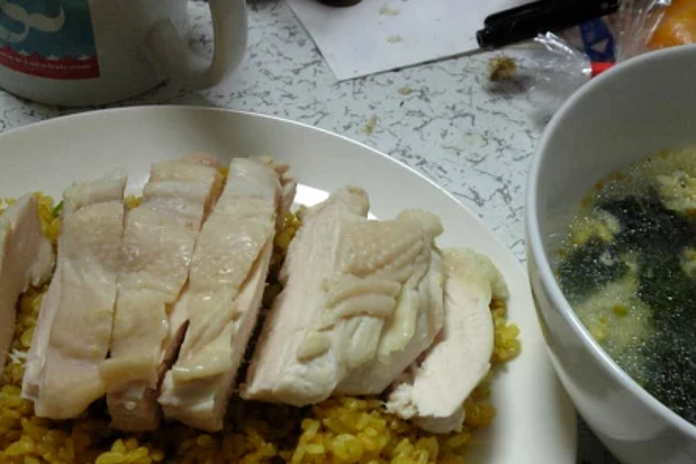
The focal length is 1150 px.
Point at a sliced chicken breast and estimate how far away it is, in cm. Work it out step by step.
Pixel: (154, 288)
Edges: (122, 428), (185, 160)
Span in pixels = √((185 − 122)² + (428 − 160)²) = 275 px
Physical span ≈ 9.0 cm
Distance = focal length × physical span / span in pixels = 1150 × 9.0 / 275 = 37.6 cm
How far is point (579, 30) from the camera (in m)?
0.541
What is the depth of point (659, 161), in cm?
41.2
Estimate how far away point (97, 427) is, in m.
0.380
